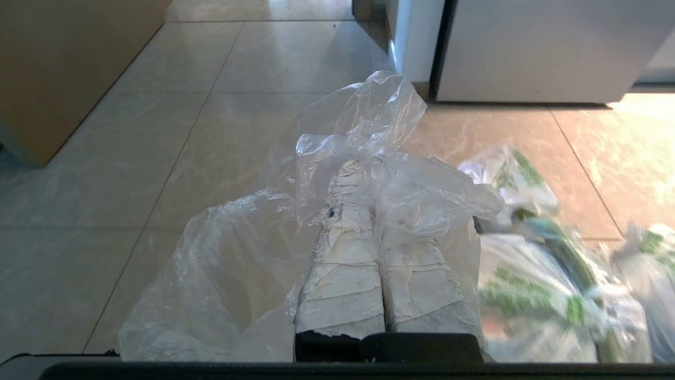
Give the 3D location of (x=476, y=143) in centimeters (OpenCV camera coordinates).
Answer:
(43.5, -15.0, 106.3)

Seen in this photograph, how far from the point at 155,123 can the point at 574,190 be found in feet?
4.336

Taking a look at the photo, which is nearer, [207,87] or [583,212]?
[583,212]

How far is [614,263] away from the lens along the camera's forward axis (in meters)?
0.636

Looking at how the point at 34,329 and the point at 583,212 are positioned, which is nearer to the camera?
the point at 34,329

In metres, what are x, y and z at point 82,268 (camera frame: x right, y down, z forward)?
(-0.614, 0.186, 0.809)

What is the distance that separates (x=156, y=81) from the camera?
4.371 feet

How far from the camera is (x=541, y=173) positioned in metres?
0.975

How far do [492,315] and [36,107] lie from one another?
1320 millimetres

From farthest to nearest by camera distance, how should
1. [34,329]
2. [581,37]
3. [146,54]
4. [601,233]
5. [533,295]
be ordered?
1. [146,54]
2. [581,37]
3. [601,233]
4. [34,329]
5. [533,295]

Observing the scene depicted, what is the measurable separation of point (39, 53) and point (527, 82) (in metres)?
1.518

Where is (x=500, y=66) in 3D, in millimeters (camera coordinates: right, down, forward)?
(512, -393, 1065)

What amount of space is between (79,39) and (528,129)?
5.060ft

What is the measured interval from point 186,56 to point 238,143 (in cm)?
65.5

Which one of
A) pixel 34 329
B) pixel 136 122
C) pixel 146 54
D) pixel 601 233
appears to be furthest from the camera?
pixel 146 54

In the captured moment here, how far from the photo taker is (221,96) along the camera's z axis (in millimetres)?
1259

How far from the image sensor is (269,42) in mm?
1523

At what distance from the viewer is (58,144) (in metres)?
1.074

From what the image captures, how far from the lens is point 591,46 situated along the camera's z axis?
3.310 ft

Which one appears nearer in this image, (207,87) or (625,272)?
(625,272)

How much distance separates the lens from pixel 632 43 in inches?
39.42

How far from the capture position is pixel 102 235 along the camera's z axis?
2.851ft

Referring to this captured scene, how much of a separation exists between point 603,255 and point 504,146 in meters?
0.363
